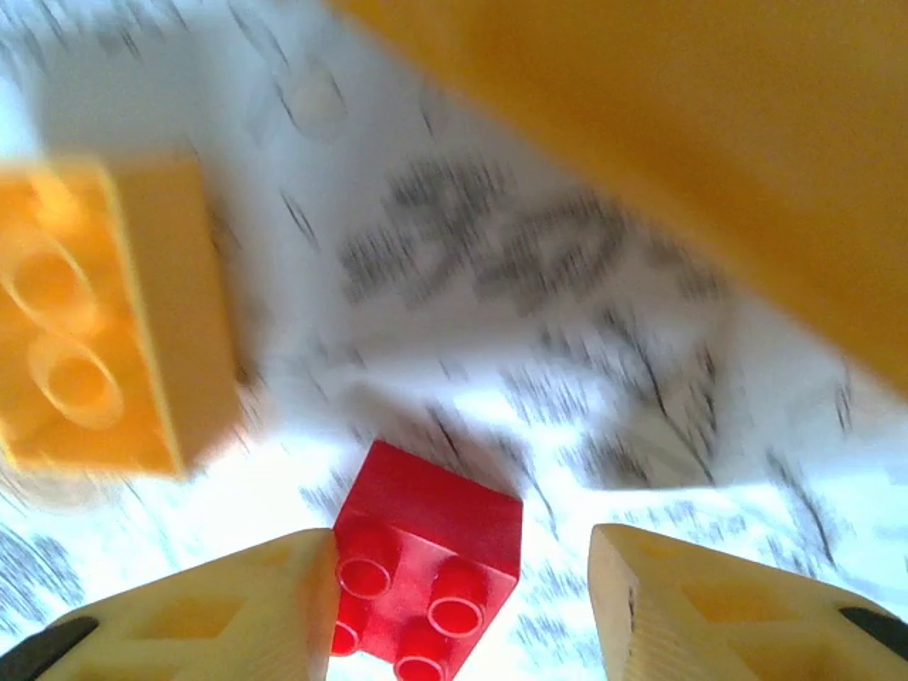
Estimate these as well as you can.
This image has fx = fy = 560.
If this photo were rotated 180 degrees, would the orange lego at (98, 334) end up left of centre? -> no
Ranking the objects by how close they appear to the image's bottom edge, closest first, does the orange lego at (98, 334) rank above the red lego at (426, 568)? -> no
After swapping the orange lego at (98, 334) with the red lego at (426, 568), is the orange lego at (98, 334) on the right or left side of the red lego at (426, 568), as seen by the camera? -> right
